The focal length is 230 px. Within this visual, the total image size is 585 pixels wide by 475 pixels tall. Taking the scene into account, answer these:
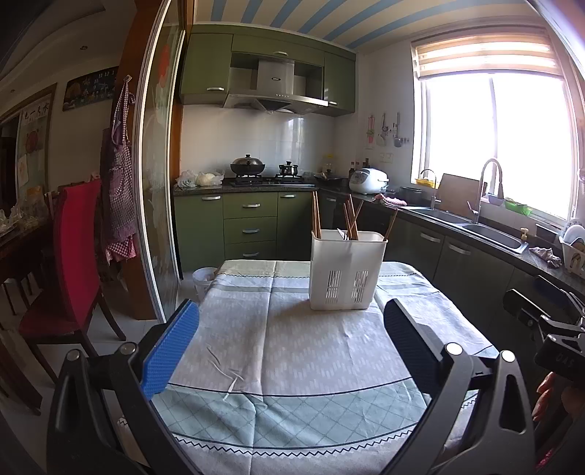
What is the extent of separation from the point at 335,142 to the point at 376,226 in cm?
154.6

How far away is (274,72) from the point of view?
68.37 inches

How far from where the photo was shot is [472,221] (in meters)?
1.07

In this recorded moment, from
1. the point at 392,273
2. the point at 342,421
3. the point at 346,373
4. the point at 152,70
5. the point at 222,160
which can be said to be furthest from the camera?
the point at 222,160

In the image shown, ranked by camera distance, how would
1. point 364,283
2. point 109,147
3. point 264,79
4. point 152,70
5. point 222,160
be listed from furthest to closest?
point 222,160 > point 264,79 > point 109,147 > point 152,70 > point 364,283

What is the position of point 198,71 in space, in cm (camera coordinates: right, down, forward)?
(-79.9, -144.9, 142.2)

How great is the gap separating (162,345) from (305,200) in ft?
6.56

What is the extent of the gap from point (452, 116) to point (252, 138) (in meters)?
1.95

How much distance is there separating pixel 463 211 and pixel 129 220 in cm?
202.4

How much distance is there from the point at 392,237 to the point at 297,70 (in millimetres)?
1994

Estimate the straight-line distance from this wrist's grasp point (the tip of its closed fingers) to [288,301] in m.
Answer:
0.37

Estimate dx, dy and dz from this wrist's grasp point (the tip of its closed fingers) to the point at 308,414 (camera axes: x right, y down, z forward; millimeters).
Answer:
(23, 194, 96)

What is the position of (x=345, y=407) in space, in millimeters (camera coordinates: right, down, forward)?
(74, 227, 235)

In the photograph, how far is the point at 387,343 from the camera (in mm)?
354

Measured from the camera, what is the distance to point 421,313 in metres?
0.43

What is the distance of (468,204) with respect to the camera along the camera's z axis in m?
1.04

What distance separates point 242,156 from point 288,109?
27.95 inches

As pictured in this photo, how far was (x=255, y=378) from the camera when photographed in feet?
0.92

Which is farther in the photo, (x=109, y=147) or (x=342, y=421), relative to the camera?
(x=109, y=147)

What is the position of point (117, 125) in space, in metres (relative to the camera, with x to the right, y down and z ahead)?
(-0.911, -0.596, 0.802)

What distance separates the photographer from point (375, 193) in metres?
1.73

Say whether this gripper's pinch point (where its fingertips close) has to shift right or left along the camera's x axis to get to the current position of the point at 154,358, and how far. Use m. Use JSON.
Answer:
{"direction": "left", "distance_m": 0.052}

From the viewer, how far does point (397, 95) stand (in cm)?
160.2

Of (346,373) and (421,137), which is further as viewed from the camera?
(421,137)

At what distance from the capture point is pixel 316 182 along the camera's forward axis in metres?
2.19

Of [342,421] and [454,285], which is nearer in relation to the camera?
[342,421]

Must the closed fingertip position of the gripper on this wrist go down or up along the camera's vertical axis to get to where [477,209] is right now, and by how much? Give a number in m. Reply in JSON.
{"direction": "up", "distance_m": 0.220}
